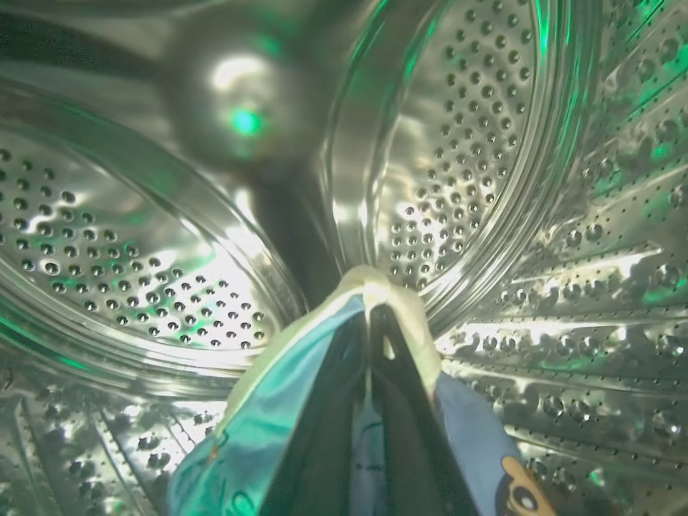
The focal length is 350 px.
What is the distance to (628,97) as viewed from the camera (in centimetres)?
20.2

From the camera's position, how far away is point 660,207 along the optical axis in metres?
0.189

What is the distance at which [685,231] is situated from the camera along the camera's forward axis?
0.575ft

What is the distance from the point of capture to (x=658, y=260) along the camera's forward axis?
0.617 ft

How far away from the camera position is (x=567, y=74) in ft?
0.738

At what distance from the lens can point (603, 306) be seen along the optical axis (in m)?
0.215

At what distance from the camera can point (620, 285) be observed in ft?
0.682

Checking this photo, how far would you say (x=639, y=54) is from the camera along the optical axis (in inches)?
7.43

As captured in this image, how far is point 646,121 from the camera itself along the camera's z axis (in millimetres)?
195
